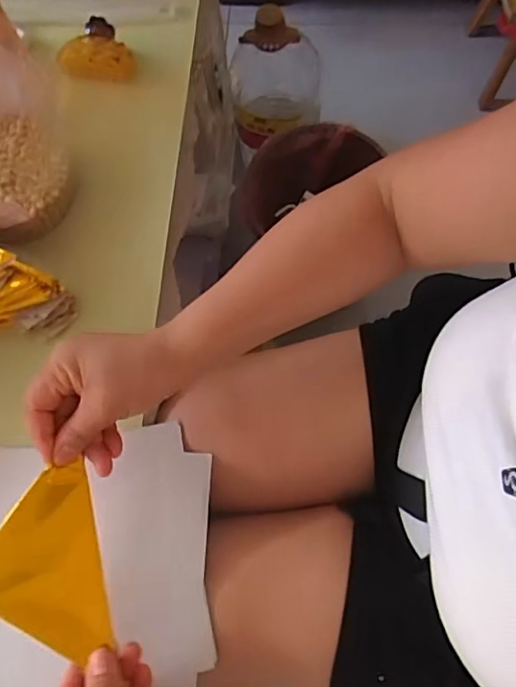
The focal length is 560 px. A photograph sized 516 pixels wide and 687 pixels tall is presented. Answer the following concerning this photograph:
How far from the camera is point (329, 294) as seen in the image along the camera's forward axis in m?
0.43

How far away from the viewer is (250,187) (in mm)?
854

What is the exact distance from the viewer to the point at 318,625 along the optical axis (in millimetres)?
447

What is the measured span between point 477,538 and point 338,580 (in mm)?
173

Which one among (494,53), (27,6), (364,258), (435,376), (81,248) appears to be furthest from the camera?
(494,53)

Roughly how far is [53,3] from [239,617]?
67.2 cm

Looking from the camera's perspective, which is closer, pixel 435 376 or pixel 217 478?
pixel 435 376

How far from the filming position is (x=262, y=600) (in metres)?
0.45

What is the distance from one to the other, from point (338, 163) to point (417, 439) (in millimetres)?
538

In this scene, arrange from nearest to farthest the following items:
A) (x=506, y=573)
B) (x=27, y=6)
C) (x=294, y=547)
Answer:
(x=506, y=573), (x=294, y=547), (x=27, y=6)

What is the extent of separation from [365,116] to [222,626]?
1170 millimetres

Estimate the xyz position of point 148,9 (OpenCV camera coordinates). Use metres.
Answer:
(-0.122, -0.378, 0.637)

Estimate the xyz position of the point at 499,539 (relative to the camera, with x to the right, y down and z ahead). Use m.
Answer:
(0.132, 0.107, 0.300)

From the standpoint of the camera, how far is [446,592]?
333mm

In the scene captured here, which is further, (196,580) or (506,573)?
(196,580)

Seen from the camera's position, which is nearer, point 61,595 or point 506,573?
point 506,573

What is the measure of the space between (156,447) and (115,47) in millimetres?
412

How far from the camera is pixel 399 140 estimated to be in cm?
130.8

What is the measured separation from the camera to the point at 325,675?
0.45 metres

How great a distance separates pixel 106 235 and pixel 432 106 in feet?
3.29

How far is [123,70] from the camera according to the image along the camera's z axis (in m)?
0.59

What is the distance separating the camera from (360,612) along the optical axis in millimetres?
451

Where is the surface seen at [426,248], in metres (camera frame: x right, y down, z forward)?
(0.121, -0.068, 0.394)
